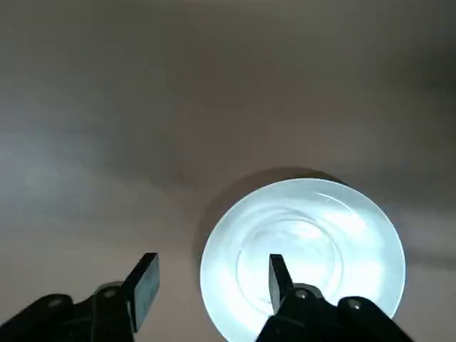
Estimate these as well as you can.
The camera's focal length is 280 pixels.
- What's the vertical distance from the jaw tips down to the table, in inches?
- 4.2 in
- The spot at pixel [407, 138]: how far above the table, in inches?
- 0.0 in
